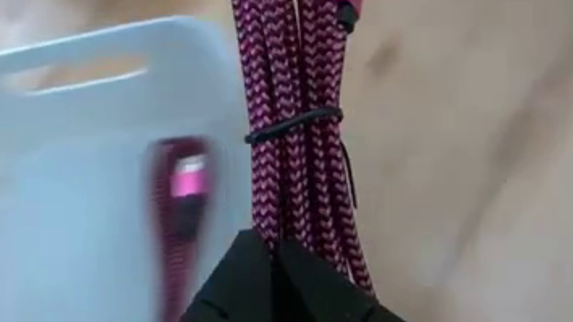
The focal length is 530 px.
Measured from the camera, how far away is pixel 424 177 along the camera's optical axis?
234 mm

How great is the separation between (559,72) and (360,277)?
174mm

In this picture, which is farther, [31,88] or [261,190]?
[31,88]

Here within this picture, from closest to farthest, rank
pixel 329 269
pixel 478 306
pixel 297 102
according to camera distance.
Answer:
1. pixel 329 269
2. pixel 297 102
3. pixel 478 306

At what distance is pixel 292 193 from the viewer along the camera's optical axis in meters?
0.11

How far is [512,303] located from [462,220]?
0.04m

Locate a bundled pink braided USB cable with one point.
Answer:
(293, 52)

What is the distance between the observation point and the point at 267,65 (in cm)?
11.2

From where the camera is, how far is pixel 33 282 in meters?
0.23

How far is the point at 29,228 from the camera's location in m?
0.24

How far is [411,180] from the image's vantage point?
0.23 meters

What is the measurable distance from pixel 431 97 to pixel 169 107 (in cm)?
11.7

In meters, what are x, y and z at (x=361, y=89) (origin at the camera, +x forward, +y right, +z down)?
(0.246, 0.034, -0.033)

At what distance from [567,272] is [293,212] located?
16.0cm

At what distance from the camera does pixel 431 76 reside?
0.24 meters

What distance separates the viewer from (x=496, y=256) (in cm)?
22.4

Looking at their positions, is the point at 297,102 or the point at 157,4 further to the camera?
the point at 157,4

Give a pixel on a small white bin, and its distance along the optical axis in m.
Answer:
(16, 214), 0.239 m

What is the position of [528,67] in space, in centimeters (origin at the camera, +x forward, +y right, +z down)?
(24.2, 10.5, -4.1)
